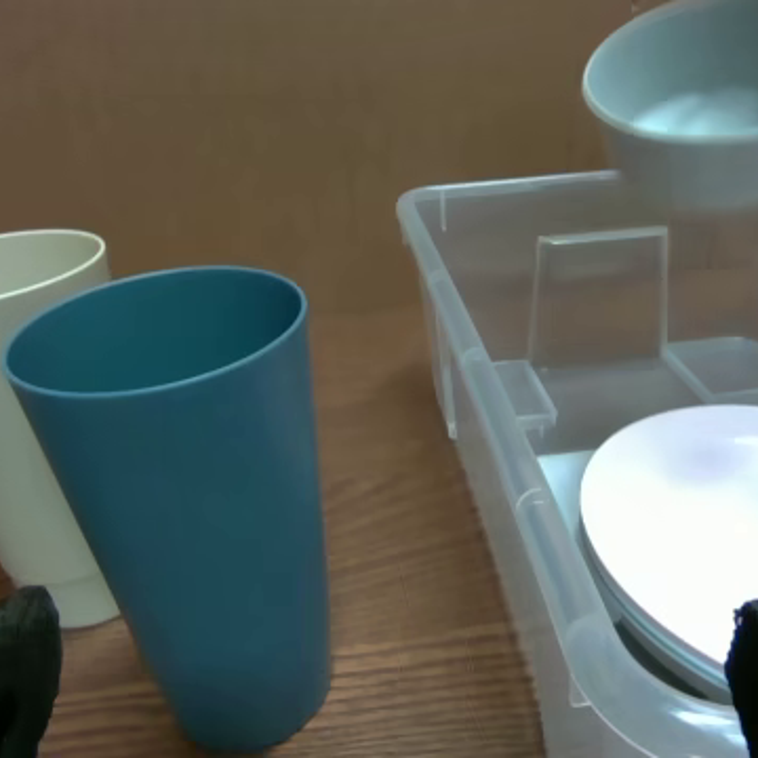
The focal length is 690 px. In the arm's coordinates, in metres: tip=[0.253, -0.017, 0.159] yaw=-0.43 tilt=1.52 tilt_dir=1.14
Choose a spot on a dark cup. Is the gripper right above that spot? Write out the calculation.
Dark cup: pixel (184, 502)
Spot straight below the gripper: below the image
Gap right in the image: about -0.062 m
Gap up in the image: about 0.082 m
Image right, in the arm's axes = (cos(yaw), sin(yaw)) = (cos(-0.43), sin(-0.43)) = (0.909, -0.417)
Image up, in the arm's axes = (-sin(yaw), cos(yaw)) = (0.417, 0.909)
Move = gap right * image right + gap up * image up = -0.062 * (0.909, -0.417) + 0.082 * (0.417, 0.909) = (-0.022, 0.100) m
Target = tip + move = (0.253, -0.017) + (-0.022, 0.100) = (0.231, 0.083) m
Distance to move = sqrt((-0.022)^2 + 0.100^2) = 0.102 m
Lined up (within 0.02 m)? 0.102 >= 0.02, so no
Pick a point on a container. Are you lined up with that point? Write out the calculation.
Container: pixel (611, 316)
Spot straight below the gripper: below the image
Gap right in the image: about 0.143 m
Gap up in the image: about 0.378 m
Image right, in the arm's axes = (cos(yaw), sin(yaw)) = (cos(-0.43), sin(-0.43)) = (0.909, -0.417)
Image up, in the arm's axes = (-sin(yaw), cos(yaw)) = (0.417, 0.909)
Move = gap right * image right + gap up * image up = 0.143 * (0.909, -0.417) + 0.378 * (0.417, 0.909) = (0.288, 0.284) m
Target = tip + move = (0.253, -0.017) + (0.288, 0.284) = (0.541, 0.267) m
Distance to move = sqrt(0.288^2 + 0.284^2) = 0.404 m
Lined up (within 0.02 m)? 0.404 >= 0.02, so no
